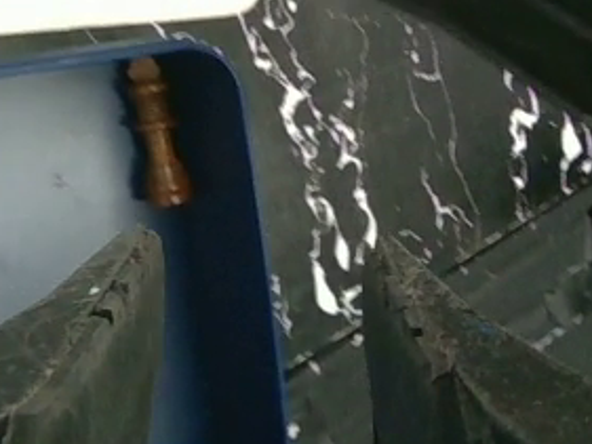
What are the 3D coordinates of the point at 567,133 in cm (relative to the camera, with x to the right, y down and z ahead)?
(14.6, -4.8, 49.1)

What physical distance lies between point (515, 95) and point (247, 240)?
208mm

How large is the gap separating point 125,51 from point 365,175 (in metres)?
0.167

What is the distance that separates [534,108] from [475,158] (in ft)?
0.166

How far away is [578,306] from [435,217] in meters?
0.126

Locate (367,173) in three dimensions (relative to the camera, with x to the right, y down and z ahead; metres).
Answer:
(0.032, -0.022, 0.410)

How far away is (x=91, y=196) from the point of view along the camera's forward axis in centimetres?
32.9

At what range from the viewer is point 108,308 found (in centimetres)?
10.5

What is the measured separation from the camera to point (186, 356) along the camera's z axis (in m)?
0.360

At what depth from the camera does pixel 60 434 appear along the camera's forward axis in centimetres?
7.8

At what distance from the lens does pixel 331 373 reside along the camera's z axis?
41.4 cm

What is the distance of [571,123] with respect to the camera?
0.494 m

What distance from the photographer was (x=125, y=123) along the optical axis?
0.332 m

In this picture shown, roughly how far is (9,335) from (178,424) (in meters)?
0.274

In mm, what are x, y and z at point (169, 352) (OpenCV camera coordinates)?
(-49, 49, 355)

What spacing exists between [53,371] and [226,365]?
0.263 meters

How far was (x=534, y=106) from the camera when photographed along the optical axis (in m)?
0.473

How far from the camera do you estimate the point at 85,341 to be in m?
0.095
